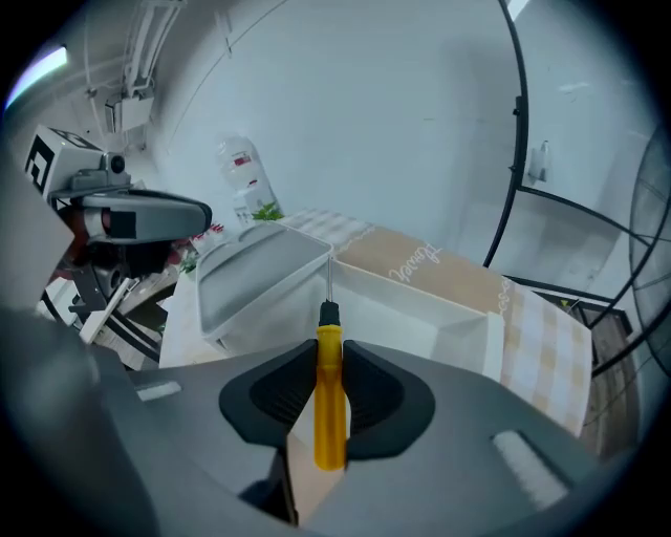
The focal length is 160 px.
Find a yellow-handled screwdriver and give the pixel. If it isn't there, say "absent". (329, 394)
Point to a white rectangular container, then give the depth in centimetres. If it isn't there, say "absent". (419, 314), 17 cm
